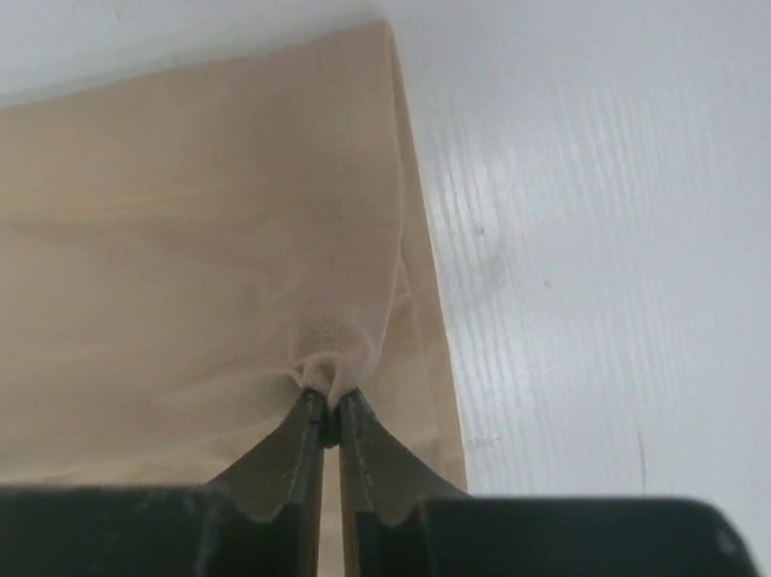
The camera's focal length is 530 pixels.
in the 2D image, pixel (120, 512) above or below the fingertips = below
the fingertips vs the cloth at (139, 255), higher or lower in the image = lower
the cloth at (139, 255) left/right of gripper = left
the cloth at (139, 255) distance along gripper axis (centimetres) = 7.9
